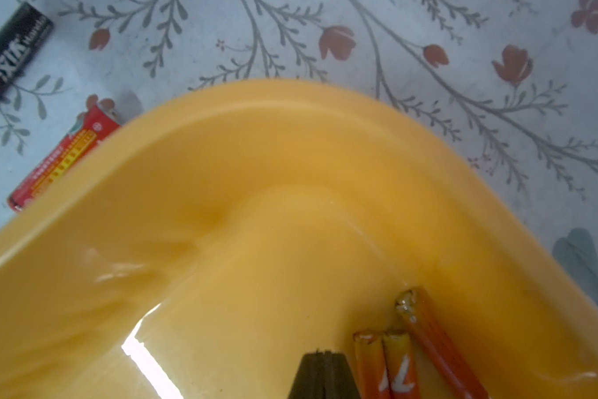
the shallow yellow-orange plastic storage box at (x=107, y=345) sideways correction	left by 8.2 cm
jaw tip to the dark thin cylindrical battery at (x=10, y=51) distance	17.2 cm
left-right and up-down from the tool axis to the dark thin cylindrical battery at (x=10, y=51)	left by 13.1 cm, up by 8.6 cm
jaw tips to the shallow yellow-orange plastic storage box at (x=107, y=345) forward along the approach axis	1.4 cm
